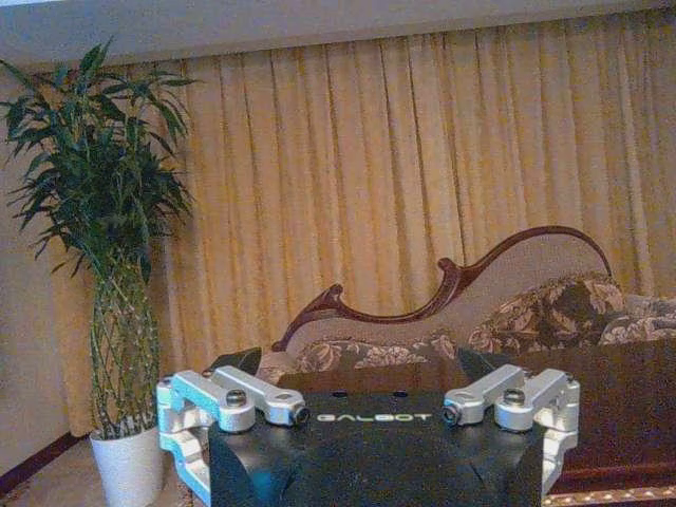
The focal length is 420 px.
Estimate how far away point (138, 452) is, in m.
1.870
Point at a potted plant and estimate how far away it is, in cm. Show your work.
Pixel: (99, 176)
Edge pixels: (96, 45), (96, 454)
Size in the image = 454 − 45 = 409 px
True size ≈ 176.6 cm
Depth = focal length × true size / size in the image = 420 × 176.6 / 409 = 181.3 cm
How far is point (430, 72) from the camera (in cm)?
255.0
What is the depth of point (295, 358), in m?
1.917
